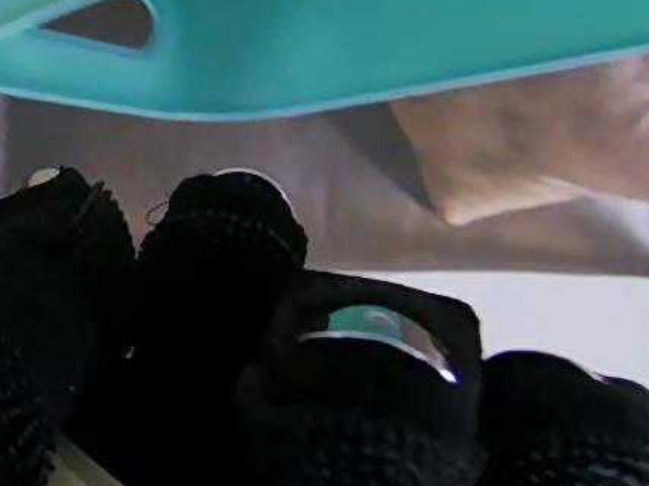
Query: At what distance from the camera does the spot at (x=441, y=3) appear? No need to be exact.
Result: about 334 mm
Query: What is the distance between the camera and the spot at (x=622, y=187)? No need to be exact.
Result: about 568 mm
Query: What depth does the camera see the spot at (x=356, y=158) at? No need to be exact.
Result: about 540 mm
